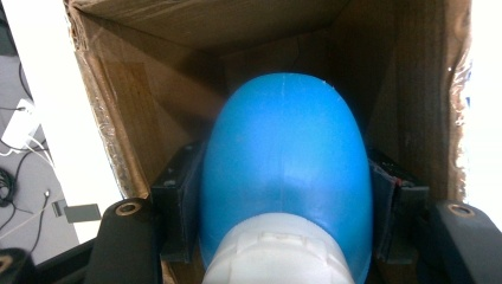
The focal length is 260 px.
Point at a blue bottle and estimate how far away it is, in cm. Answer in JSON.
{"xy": [287, 161], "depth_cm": 7.3}
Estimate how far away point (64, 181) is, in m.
0.30
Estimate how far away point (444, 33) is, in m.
0.06
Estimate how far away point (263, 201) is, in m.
0.07
